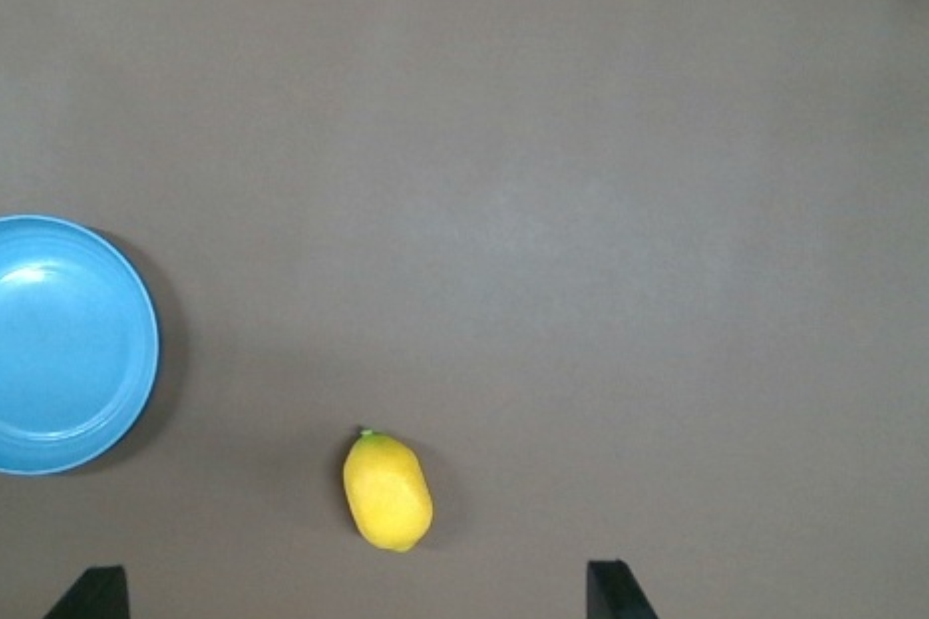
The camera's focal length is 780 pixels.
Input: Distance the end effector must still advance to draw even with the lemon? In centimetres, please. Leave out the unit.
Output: 38.0
